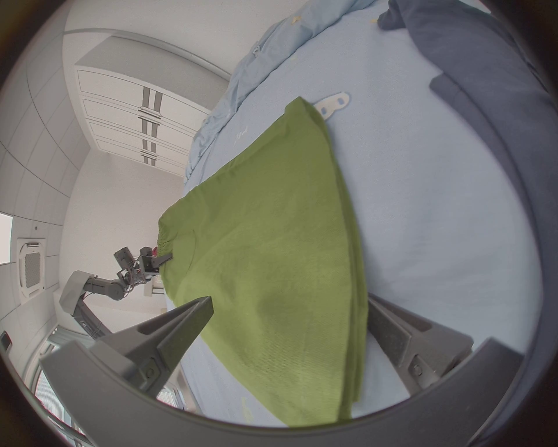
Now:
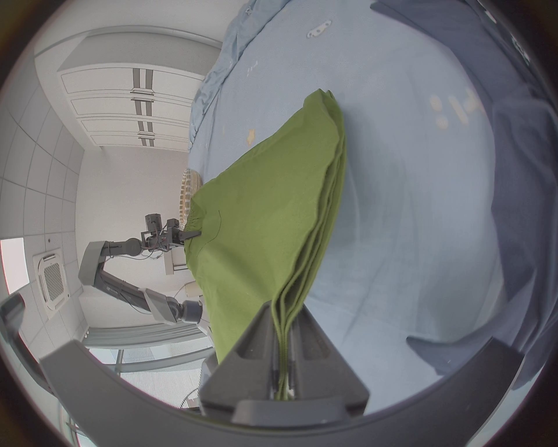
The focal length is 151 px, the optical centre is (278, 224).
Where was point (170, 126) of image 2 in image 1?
[172, 151]
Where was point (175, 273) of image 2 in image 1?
[153, 296]
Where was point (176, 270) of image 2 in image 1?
[154, 293]
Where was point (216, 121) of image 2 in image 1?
[203, 178]
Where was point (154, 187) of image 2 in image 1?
[147, 206]
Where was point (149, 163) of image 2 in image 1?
[147, 181]
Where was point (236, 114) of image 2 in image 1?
hidden
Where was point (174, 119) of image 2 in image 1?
[177, 146]
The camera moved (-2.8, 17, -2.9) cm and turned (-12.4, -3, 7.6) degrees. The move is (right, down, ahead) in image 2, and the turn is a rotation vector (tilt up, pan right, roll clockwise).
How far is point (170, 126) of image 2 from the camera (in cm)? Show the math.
In image 1: (172, 151)
Lens distortion: too large to triangulate
Depth by eye ≈ 141.1 cm
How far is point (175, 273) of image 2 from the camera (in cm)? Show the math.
In image 1: (153, 296)
Lens distortion: too large to triangulate
Depth by eye ≈ 289.2 cm
